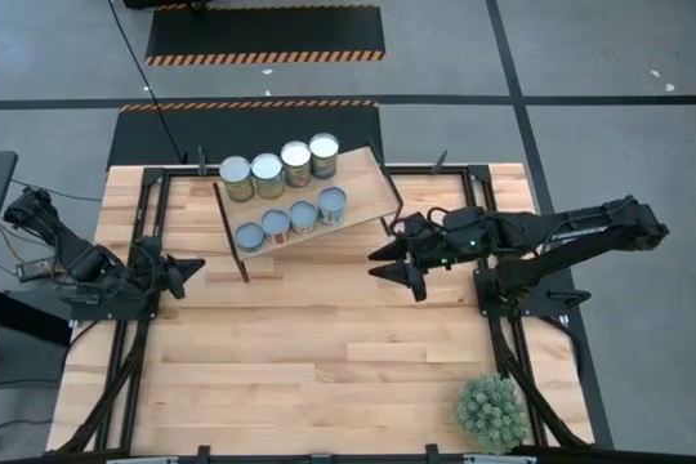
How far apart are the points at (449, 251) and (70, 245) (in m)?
0.699
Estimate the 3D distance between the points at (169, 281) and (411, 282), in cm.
44.8
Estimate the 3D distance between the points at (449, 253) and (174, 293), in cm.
51.3
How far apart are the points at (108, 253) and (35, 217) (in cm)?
17.3
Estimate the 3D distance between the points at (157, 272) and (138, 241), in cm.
7.8
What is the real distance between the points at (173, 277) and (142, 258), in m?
0.097
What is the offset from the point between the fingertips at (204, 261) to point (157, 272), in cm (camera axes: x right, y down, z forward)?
-7.4, 1.8, -7.6
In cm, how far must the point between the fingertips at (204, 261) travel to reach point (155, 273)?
11.3
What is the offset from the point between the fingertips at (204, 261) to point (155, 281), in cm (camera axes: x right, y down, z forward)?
-7.8, 3.6, -7.9
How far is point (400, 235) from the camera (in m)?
0.770
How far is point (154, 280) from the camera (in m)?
0.825
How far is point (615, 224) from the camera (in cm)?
67.0
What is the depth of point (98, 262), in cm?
76.7
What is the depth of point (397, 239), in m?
0.772
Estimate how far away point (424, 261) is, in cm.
72.5
